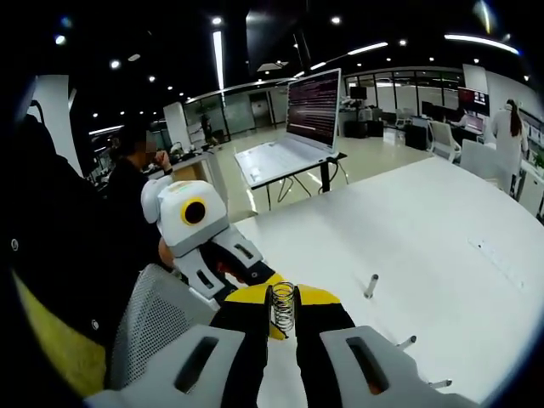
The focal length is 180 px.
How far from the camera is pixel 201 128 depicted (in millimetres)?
5426

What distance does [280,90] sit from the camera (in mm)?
5310

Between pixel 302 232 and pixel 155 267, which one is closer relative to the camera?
pixel 155 267

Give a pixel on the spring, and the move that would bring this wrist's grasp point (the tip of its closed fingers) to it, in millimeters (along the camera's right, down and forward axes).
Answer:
(282, 308), offset (-2, 11, -11)

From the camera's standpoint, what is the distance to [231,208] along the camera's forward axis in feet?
7.685

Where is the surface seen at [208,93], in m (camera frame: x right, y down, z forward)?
(-2.456, -3.976, 4.983)

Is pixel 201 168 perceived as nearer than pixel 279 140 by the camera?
No

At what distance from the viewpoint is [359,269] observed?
32.0cm

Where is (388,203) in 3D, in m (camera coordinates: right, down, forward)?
(0.335, -0.012, 0.479)

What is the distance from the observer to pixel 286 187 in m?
2.598

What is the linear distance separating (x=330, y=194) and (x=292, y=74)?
6.307 metres

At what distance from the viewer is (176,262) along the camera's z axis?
157 mm

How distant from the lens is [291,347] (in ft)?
0.710

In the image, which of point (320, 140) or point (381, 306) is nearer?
point (381, 306)

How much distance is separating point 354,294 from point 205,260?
256mm

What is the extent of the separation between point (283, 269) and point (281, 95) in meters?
6.437

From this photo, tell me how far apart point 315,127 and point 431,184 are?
51.4 cm

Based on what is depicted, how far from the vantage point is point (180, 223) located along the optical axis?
149 millimetres
